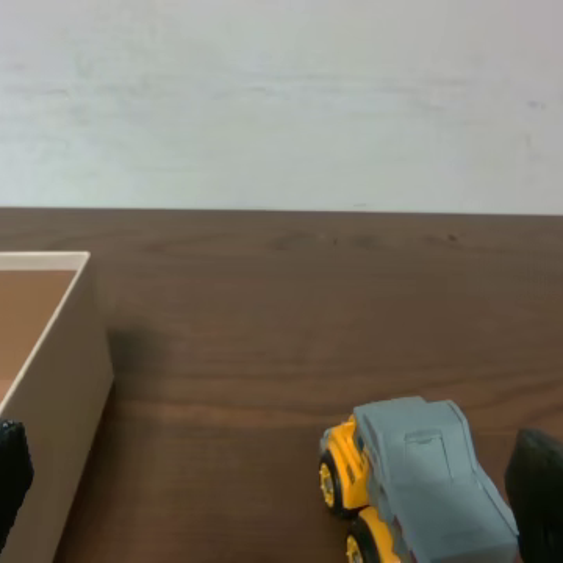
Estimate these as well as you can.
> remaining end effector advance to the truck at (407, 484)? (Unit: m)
0.083 m more.
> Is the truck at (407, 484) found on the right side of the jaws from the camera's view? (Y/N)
Y
